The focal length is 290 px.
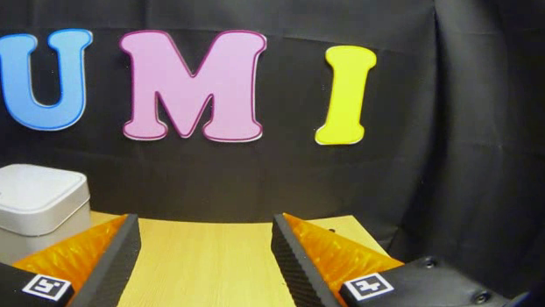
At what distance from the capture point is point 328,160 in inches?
31.70

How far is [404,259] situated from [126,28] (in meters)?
1.24

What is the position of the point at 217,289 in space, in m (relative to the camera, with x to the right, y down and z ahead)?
(-0.102, 0.376, 0.592)

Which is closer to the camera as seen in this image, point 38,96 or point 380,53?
point 38,96

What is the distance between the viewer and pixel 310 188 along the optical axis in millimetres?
840

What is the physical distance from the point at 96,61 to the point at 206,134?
0.35 metres

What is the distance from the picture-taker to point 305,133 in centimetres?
75.0

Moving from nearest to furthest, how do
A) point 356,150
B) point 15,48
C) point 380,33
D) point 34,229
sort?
point 34,229, point 15,48, point 380,33, point 356,150

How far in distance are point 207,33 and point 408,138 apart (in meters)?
0.72

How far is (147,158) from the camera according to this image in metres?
0.69

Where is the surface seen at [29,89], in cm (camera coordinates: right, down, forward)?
(-63.5, -16.3, 51.1)

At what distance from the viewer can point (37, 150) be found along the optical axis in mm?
598

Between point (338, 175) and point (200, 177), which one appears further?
point (338, 175)

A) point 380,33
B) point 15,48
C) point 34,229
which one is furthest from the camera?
point 380,33

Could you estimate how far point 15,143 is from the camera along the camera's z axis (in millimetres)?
558

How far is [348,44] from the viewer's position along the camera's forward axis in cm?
67.7

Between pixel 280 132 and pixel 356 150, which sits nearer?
pixel 280 132

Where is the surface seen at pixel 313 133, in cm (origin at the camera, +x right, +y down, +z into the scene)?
(11.2, -5.7, 75.6)

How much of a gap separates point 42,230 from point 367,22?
2.933 feet

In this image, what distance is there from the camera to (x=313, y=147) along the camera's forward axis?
774mm

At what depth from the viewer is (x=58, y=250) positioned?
0.09 meters

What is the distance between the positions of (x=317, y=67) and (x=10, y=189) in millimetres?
740

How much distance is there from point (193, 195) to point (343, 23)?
2.235 ft
